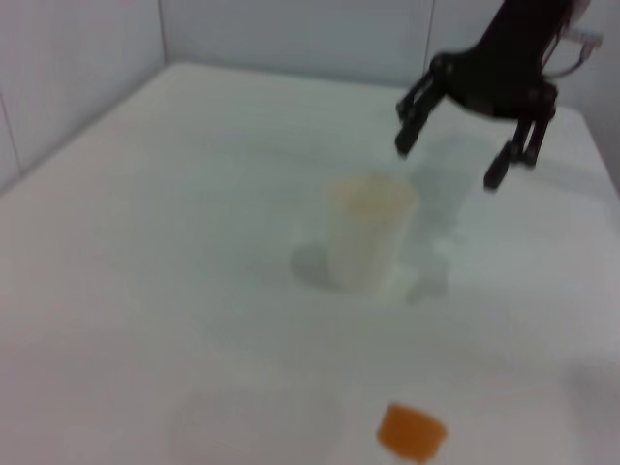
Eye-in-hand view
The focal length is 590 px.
true width of the cup: 5.7 cm
the cup depth value: 42.0 cm
